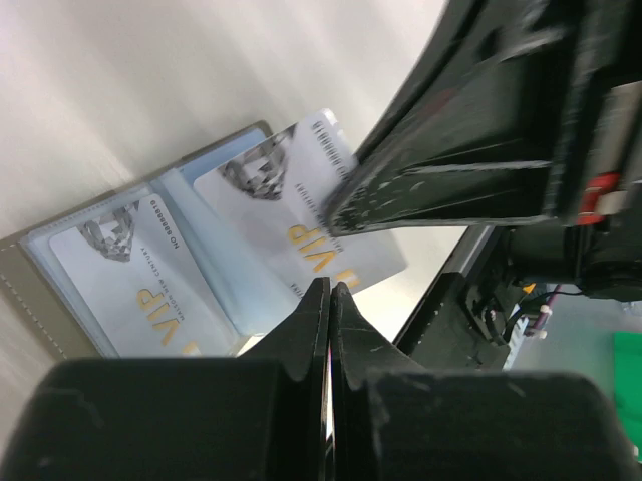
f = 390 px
1. Please report the distance between the lens and the point at column 237, row 341. Give it in m.
0.212m
2. Please report the distance between the lens and the point at column 417, row 101. Give it in m.
0.132m
3. Please report the distance between the lens and the point at column 231, row 349. Give it in m.
0.210m
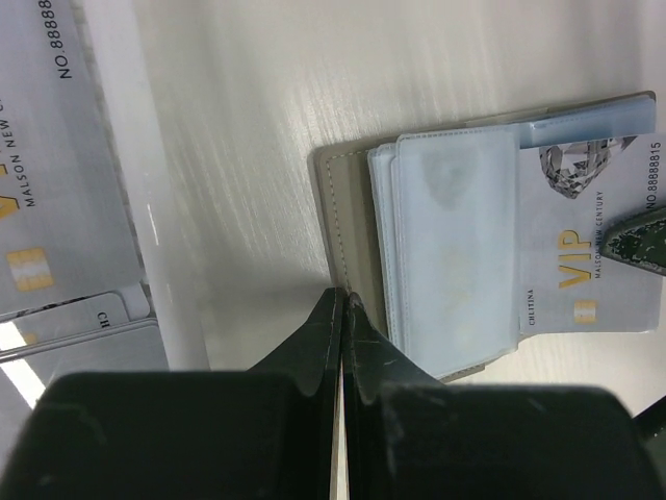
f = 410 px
4. Please report the distance between the lens and the point at column 77, row 36. Give it in m.
0.103m
5. Please report the distance between the lens and the point at column 42, row 321. Give it in m.
0.112m
6. Please report the distance between the lens and the point at column 195, row 59. Give it in m.
0.118m
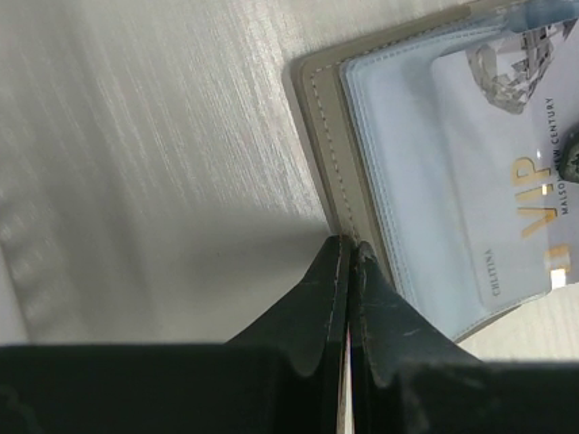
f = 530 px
7. Please report the distance between the lens and the point at column 199, row 75. Give it in m.
0.127m
8. Please report the distance between the lens and the point at column 83, row 47. Give it in m.
0.117m
9. Please report the distance between the lens and the point at column 94, row 80. Give it in m.
0.119m
